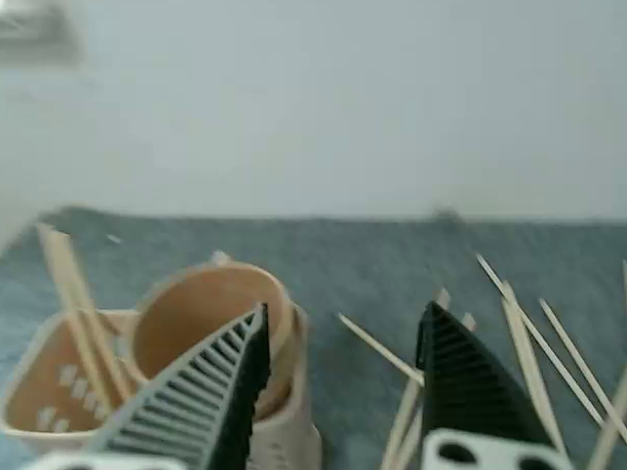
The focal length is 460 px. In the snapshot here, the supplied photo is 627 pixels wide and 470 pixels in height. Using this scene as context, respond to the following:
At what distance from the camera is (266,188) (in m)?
0.55

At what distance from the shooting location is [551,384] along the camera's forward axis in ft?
1.26

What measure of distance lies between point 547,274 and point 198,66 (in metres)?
0.42

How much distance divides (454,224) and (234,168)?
26.9 cm

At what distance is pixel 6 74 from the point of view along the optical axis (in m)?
0.53

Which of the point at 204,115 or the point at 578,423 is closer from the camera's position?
the point at 578,423

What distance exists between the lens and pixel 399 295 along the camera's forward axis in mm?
475

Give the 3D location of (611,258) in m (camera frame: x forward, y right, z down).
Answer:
(0.493, 0.316, 0.025)

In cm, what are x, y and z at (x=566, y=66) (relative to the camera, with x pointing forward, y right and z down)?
(41.0, 22.4, -14.9)

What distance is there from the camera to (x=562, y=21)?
0.39m

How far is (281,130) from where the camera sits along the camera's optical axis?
1.630 ft

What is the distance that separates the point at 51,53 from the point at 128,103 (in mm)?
91

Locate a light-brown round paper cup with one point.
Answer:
(209, 316)

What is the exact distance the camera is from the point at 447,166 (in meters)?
0.49

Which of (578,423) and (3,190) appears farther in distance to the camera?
(3,190)

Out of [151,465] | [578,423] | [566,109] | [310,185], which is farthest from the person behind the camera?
[310,185]

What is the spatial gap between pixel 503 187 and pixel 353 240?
0.17m

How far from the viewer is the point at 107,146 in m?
0.56
